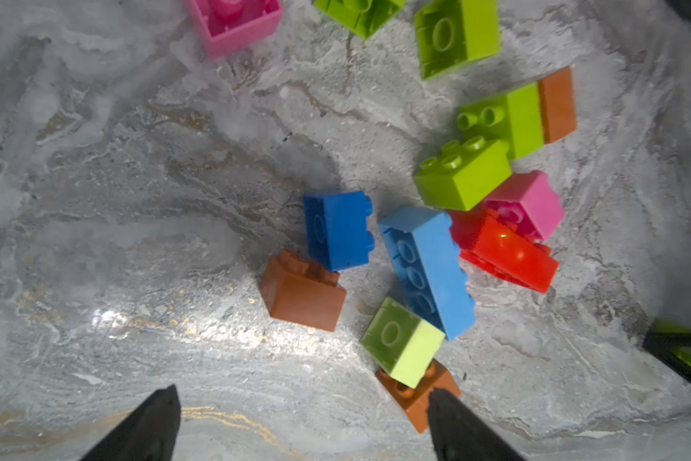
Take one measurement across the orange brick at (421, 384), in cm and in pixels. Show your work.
True size ≈ 3.2 cm
Opposite edges: (397, 403), (445, 367)
Size in the image = √((445 − 397)² + (403 − 367)²) = 60 px
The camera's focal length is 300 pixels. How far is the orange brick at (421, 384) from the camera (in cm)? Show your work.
Depth = focal length × true size ÷ size in the image = 300 × 3.2 ÷ 60 = 16.0 cm
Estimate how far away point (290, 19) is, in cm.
14.1
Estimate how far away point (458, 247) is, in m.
0.153
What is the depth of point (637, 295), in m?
0.252
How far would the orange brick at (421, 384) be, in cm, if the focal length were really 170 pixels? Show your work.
Depth = focal length × true size ÷ size in the image = 170 × 3.2 ÷ 60 = 9.1 cm
